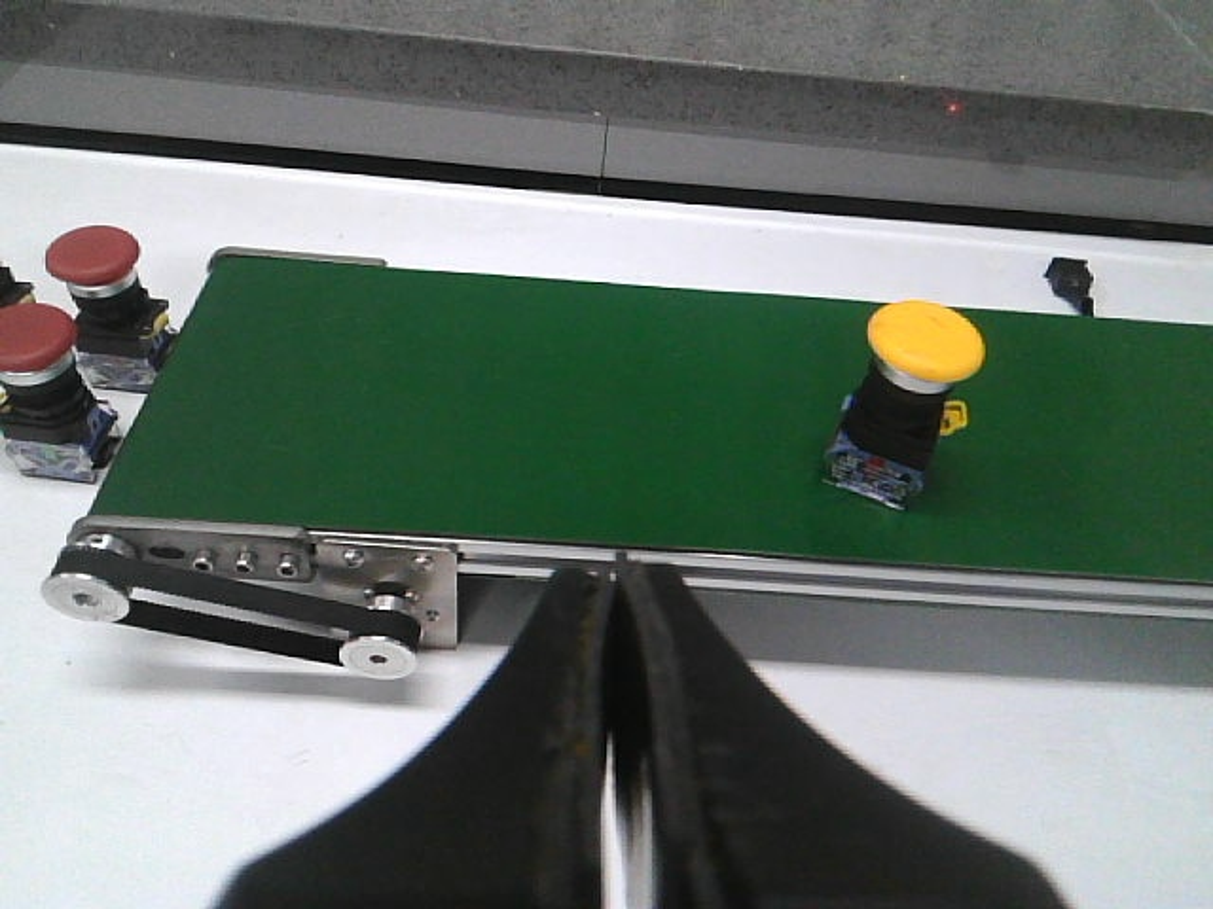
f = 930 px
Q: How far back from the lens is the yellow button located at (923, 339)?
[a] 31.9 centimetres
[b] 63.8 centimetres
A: a
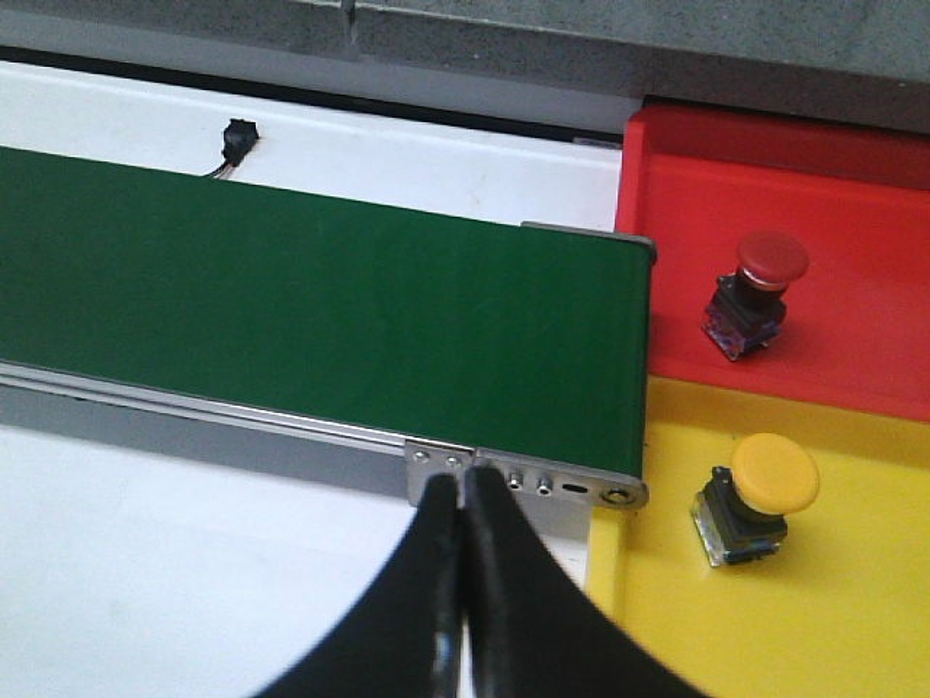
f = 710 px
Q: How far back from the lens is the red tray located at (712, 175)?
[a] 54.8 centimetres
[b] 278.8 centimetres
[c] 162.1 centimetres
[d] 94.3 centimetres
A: a
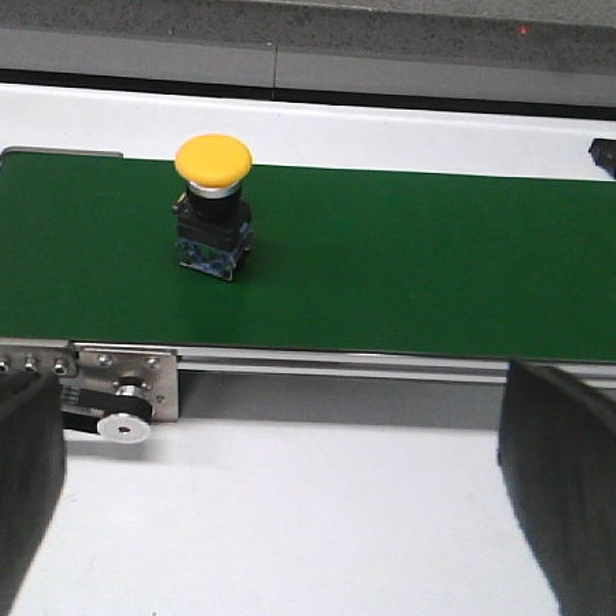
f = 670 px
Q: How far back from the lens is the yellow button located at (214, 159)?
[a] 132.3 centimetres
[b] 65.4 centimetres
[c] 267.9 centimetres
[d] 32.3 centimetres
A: d
